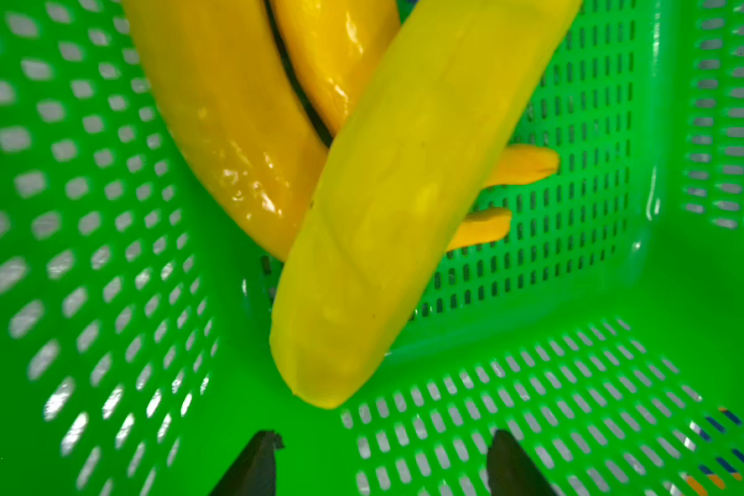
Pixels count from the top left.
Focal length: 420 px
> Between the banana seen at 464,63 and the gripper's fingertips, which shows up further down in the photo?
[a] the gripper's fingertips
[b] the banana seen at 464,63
[a]
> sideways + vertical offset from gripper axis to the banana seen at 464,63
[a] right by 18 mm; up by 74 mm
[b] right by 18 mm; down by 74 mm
[a]
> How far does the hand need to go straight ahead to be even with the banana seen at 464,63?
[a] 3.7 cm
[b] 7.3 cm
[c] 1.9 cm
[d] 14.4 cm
[a]
